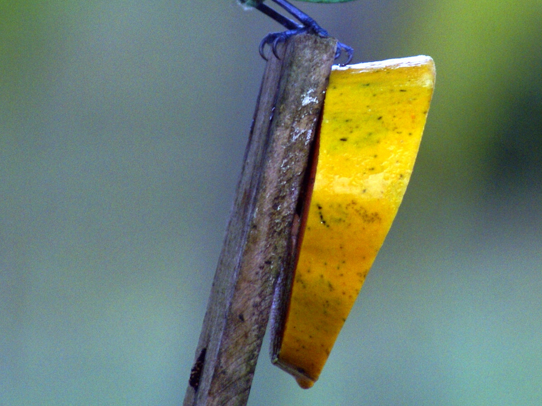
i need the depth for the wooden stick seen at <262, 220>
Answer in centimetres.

26 centimeters

